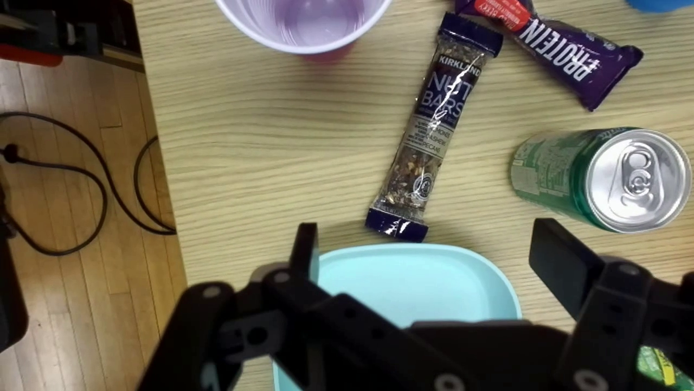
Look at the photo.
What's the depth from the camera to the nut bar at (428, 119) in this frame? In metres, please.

Roughly 0.281 metres from the viewpoint.

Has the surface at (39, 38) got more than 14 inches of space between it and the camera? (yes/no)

no

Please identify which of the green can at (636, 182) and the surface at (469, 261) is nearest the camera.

It's the green can at (636, 182).

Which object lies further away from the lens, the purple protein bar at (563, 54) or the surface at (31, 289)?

The surface at (31, 289) sits farther back.

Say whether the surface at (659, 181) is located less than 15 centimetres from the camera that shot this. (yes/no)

no

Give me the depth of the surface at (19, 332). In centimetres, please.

It's 24.1 centimetres away.

